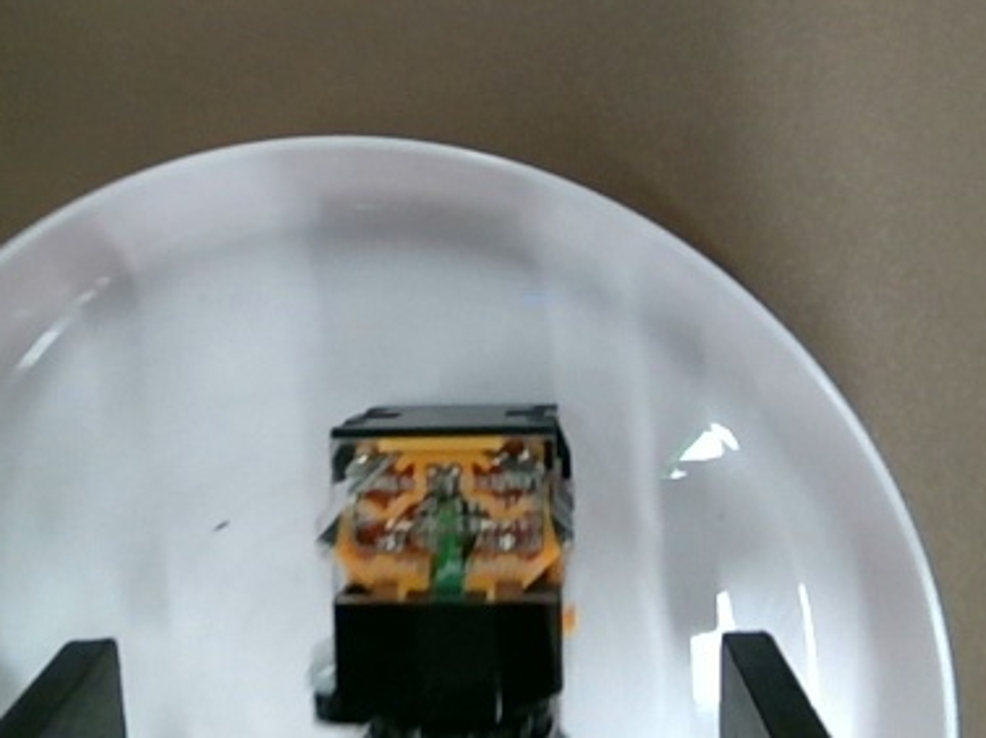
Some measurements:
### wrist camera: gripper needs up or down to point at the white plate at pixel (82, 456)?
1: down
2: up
2

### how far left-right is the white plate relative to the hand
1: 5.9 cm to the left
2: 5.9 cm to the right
1

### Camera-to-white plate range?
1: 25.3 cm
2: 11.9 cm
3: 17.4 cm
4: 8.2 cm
3

